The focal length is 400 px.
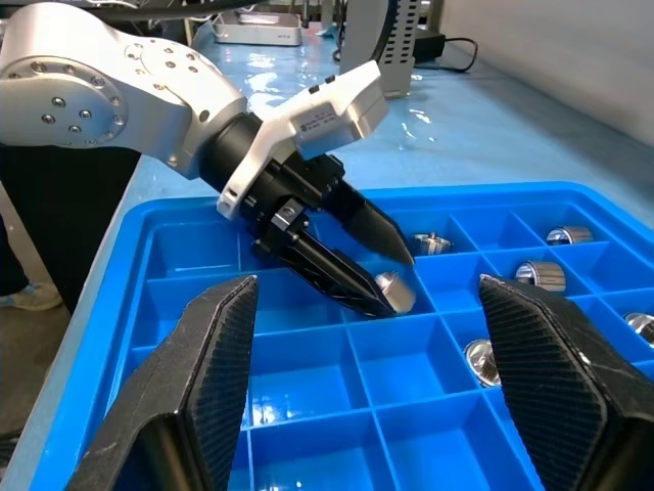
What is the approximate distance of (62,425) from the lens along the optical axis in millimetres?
150

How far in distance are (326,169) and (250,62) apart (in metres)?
0.680

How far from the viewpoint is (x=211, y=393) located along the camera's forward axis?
6.7 centimetres

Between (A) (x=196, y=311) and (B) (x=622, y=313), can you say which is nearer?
(A) (x=196, y=311)

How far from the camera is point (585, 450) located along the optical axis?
0.208ft

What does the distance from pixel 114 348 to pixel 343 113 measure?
0.149 metres

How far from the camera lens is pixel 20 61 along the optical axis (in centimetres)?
18.0

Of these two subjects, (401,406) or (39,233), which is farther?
(39,233)

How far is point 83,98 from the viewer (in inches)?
7.61

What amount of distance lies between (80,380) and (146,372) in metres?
0.126

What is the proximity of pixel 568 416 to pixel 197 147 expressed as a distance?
21.0 centimetres

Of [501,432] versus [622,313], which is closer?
[501,432]

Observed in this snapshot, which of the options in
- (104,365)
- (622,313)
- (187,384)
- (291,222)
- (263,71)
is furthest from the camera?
(263,71)

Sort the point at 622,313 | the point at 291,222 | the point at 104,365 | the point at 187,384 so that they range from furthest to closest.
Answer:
the point at 622,313 → the point at 291,222 → the point at 104,365 → the point at 187,384

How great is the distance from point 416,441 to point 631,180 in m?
0.461

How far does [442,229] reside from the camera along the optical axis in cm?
31.6

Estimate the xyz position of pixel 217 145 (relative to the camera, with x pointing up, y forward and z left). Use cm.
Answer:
(5.5, 22.5, 5.7)

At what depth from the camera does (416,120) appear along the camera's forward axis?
0.599 m

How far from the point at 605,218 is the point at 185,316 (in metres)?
0.333

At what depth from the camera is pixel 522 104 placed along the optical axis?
2.272 ft

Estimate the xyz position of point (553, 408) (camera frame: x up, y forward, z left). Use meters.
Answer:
(-0.029, 0.071, -0.042)

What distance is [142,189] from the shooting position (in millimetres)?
389

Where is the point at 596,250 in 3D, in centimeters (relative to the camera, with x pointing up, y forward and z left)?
(-0.4, 29.3, -20.5)
